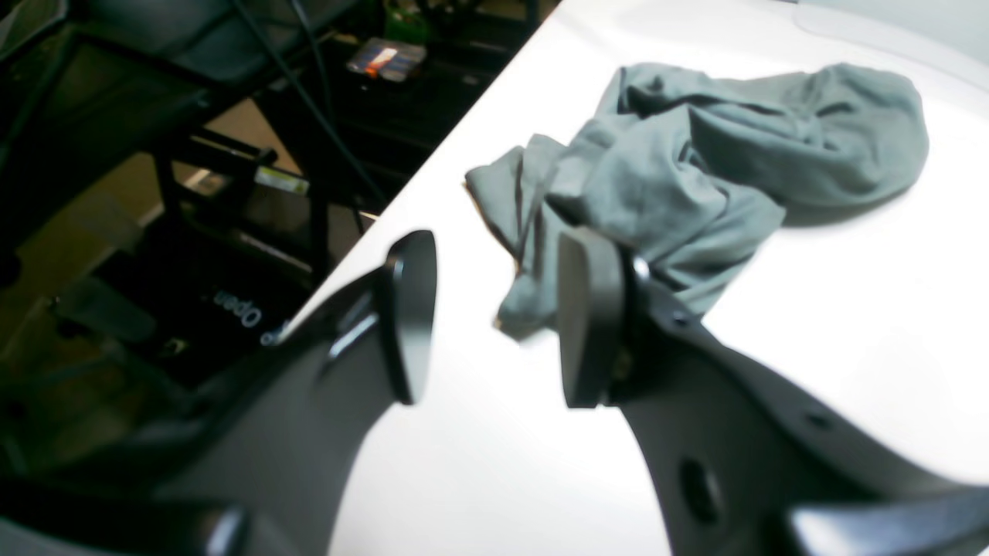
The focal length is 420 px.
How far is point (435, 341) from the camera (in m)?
0.306
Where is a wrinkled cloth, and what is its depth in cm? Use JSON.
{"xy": [701, 153], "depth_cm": 30.1}
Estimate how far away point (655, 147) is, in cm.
26.2
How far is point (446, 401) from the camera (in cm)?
28.1
